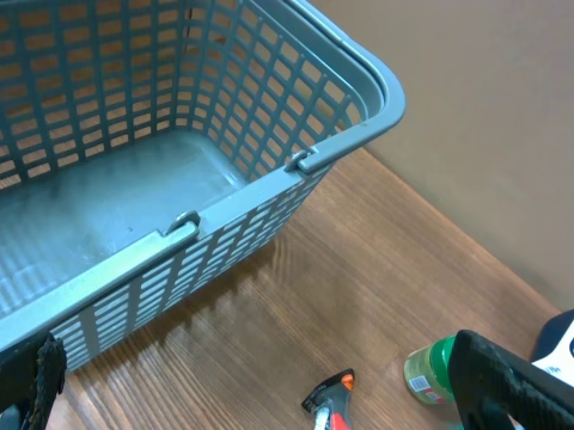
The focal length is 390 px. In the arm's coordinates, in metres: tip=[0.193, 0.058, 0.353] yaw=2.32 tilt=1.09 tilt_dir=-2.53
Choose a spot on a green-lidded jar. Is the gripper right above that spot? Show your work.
Green-lidded jar: at (427, 376)
Spot straight below the gripper: below the image
Offset right in the image ≈ 0.296 m
Offset up in the image ≈ 0.081 m
Image right, in the arm's axes = (cos(yaw), sin(yaw)) = (cos(2.32), sin(2.32)) = (-0.681, 0.732)
Image up, in the arm's axes = (-sin(yaw), cos(yaw)) = (-0.732, -0.681)
Move = offset right * image right + offset up * image up = 0.296 * (-0.681, 0.732) + 0.081 * (-0.732, -0.681) = (-0.261, 0.162) m
Goal = tip + move = (0.193, 0.058) + (-0.261, 0.162) = (-0.068, 0.220) m
Distance to move = sqrt((-0.261)^2 + 0.162^2) = 0.307 m
Lined up (within 0.02 m)? 0.307 >= 0.02, so no
